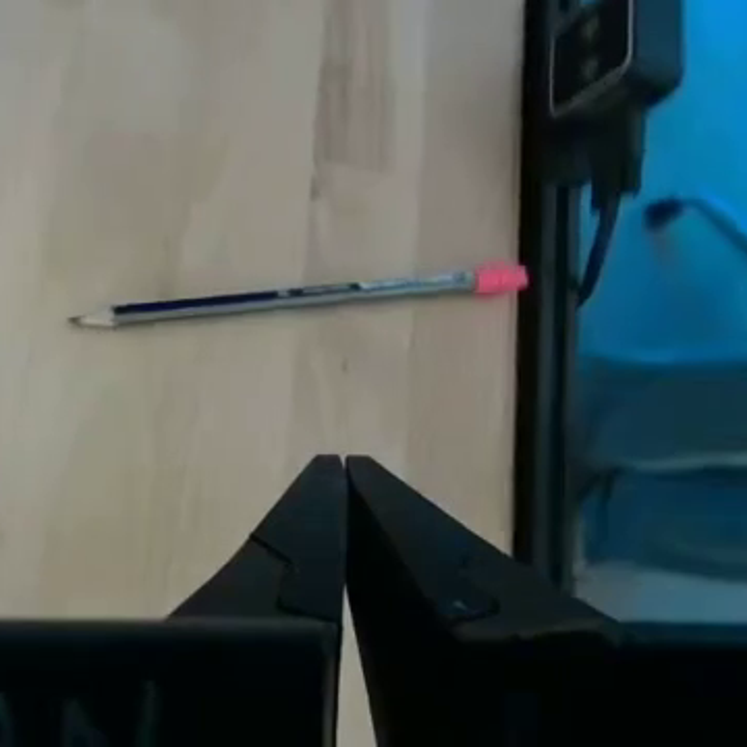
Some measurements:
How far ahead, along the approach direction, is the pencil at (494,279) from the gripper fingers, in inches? 6.9
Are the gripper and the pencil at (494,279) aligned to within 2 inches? no
